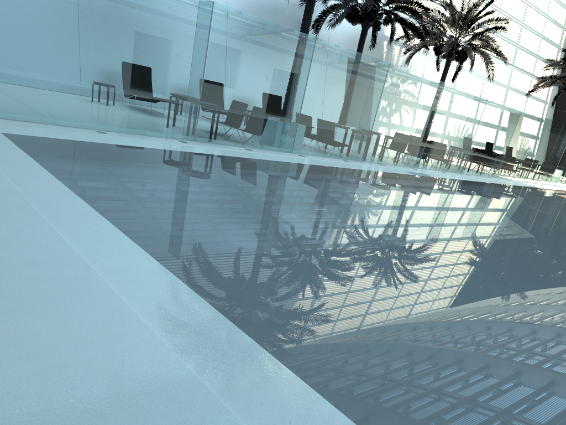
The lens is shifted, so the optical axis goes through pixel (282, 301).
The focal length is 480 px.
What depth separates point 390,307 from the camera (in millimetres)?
4125

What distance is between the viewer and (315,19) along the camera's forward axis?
60.9 feet

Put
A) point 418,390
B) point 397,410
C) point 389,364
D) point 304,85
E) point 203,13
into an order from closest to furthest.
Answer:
point 397,410
point 418,390
point 389,364
point 203,13
point 304,85

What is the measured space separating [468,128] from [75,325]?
1724 centimetres

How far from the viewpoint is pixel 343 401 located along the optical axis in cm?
267

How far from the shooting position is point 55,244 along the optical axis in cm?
369

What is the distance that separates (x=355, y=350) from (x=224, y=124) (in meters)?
8.70

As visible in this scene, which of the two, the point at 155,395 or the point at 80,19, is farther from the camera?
the point at 80,19

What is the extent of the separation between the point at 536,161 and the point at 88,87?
1963cm

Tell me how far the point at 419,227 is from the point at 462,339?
3.95m

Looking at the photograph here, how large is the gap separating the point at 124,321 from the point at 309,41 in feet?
34.1

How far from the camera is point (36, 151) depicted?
21.5ft

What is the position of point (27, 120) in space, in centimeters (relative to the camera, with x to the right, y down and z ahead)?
(-435, -309, 821)

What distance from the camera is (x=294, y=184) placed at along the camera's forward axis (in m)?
8.52

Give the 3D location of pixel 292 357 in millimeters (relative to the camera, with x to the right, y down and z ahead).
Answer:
(57, 341, 2996)

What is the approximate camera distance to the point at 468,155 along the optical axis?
57.7 ft

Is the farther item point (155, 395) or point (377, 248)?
point (377, 248)

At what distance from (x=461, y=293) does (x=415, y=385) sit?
2.23m

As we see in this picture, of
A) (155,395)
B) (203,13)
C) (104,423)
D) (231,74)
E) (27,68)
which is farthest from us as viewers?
(231,74)

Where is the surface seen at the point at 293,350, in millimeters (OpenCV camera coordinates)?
(69, 305, 3084)

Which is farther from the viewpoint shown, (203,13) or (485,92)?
(485,92)

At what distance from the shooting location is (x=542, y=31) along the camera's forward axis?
3137cm

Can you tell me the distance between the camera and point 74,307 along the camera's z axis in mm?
2887
